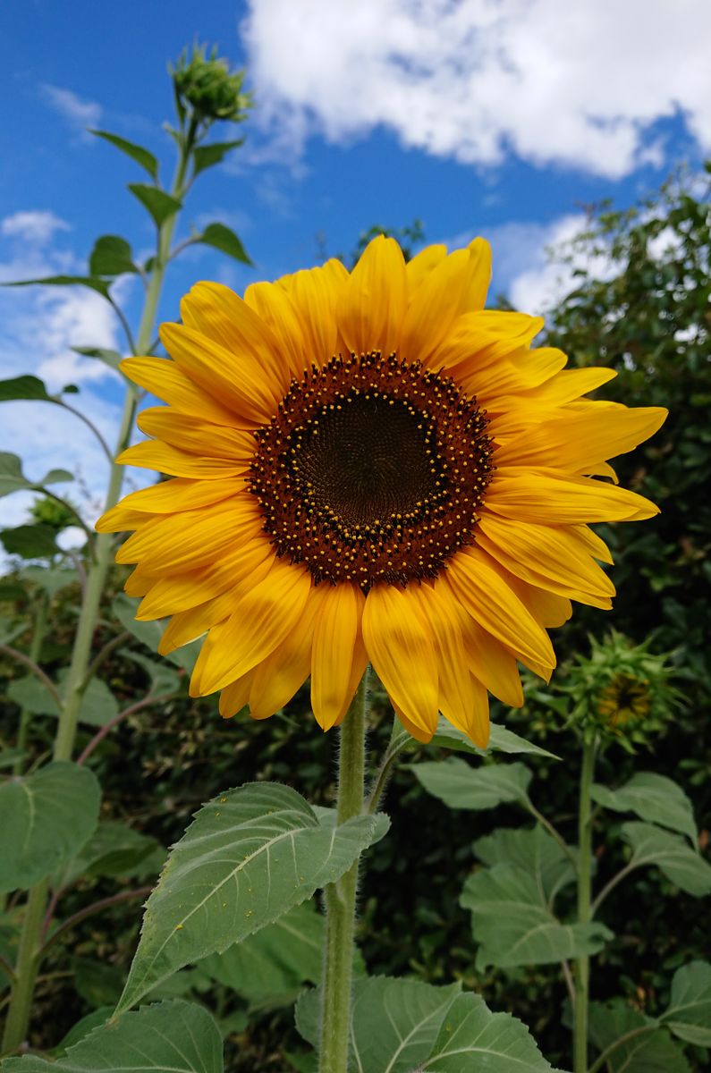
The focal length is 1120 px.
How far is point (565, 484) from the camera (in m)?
0.43
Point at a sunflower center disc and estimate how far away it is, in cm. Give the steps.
Position in the image: (373, 471)
Opposite edges: (266, 520), (485, 418)
Span in the image = √((485 − 266)² + (520 − 418)²) = 242 px
True span ≈ 9.9 cm
Distance from the camera = focal length × true span / span in the image = 1120 × 9.9 / 242 = 45.8 cm
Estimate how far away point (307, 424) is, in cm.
46.1
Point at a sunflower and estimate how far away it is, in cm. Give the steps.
Position in the image: (372, 490)
Opposite edges: (101, 520), (651, 503)
Span in the image = √((651 − 101)² + (520 − 503)²) = 550 px
True span ≈ 21.8 cm
Distance from the camera = focal length × true span / span in the image = 1120 × 21.8 / 550 = 44.4 cm
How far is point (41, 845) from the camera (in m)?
0.57
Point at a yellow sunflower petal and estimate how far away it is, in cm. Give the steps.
Position in the image: (562, 498)
Opposite edges: (486, 489), (658, 511)
Span in the image = √((658 − 486)² + (511 − 489)²) = 173 px
True span ≈ 6.7 cm
Distance from the camera = focal length × true span / span in the image = 1120 × 6.7 / 173 = 43.4 cm
